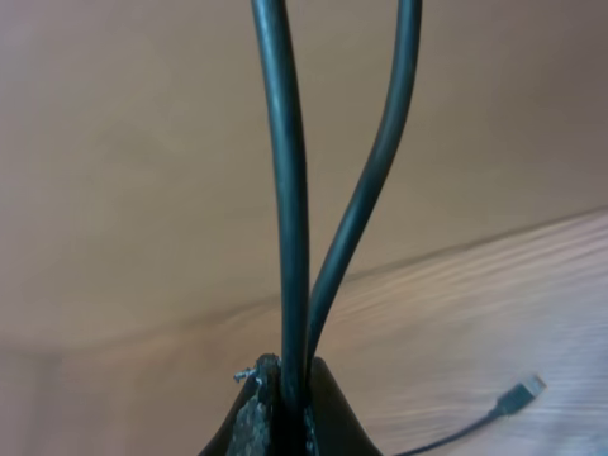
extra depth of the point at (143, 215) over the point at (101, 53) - 16 centimeters
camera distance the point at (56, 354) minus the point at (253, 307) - 39 centimeters
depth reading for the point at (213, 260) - 48 centimeters
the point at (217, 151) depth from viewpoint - 30 centimeters
